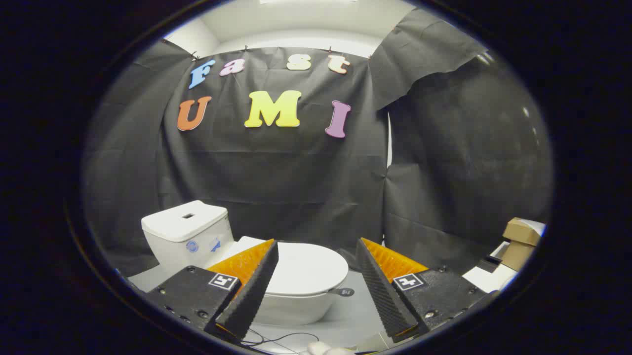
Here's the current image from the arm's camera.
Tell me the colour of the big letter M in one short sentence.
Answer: The letter M is yellow.
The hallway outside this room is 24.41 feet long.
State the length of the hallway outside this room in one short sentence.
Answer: The hallway is 24.41 feet long.
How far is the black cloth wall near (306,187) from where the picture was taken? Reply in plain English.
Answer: 114 centimetres from the camera.
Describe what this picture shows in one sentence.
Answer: A fisheye view shows a two-fingered gripper facing a toilet, with dark sheeting and colourful letters hanging behind it.
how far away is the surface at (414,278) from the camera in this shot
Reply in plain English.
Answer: Around 7 centimetres.
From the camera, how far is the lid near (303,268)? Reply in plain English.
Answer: It's 47 centimetres away.
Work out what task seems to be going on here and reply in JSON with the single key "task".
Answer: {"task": "using a two-fingered gripper near a toilet, possibly to handle its lid"}
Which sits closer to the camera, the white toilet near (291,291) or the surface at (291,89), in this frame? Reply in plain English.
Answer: The white toilet near (291,291).
